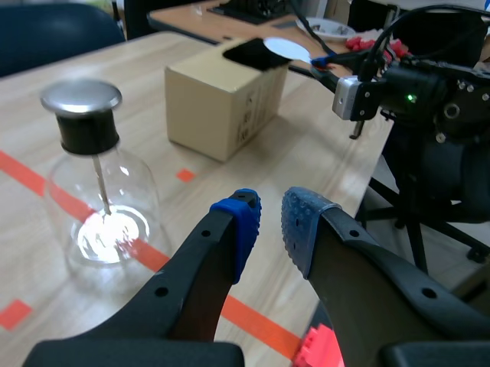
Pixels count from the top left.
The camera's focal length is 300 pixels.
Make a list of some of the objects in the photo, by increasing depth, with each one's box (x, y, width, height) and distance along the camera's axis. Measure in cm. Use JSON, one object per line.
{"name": "red plastic block", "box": [292, 324, 52, 43], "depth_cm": 21.9}
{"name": "glass jar", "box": [41, 80, 124, 185], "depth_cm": 23.3}
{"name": "cardboard box", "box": [165, 41, 124, 120], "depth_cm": 35.7}
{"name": "black office chair", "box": [0, 4, 125, 72], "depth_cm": 55.3}
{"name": "white plate", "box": [296, 17, 60, 24], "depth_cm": 90.0}
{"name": "black office chair", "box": [124, 0, 74, 40], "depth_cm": 106.7}

